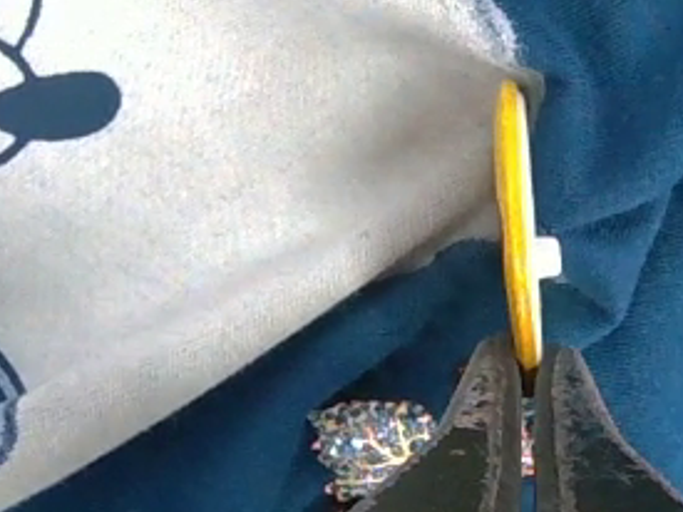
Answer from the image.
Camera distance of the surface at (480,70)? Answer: 13.9 centimetres
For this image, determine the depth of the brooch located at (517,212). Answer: 12.7 centimetres
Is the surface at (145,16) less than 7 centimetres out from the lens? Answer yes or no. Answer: no
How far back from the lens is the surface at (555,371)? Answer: 12.5 centimetres
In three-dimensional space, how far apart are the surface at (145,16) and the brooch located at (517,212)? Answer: 5.3 centimetres
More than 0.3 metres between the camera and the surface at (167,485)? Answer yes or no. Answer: no
